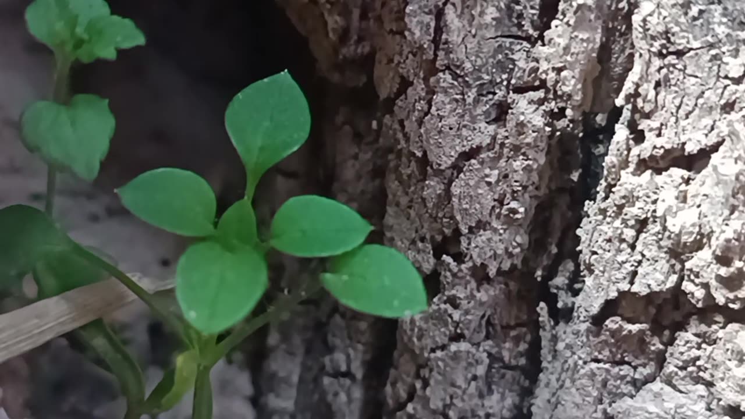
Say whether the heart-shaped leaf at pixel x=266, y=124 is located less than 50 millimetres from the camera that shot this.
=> no
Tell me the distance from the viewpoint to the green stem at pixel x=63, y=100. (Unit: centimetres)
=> approximately 13.4 centimetres
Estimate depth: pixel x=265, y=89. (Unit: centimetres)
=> approximately 12.3 centimetres
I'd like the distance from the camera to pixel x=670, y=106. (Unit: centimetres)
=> approximately 12.6 centimetres
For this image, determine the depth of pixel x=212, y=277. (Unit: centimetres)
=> approximately 11.0 centimetres
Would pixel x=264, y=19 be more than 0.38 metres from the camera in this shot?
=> no
